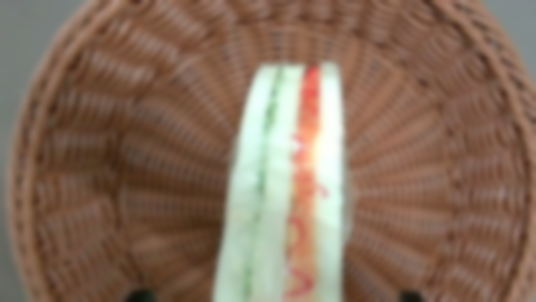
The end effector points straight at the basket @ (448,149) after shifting 0.10 m right and 0.04 m up.
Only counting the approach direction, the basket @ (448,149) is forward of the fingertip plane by 0.11 m.
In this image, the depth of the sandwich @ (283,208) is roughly 0.17 m.
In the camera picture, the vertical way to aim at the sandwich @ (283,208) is up.
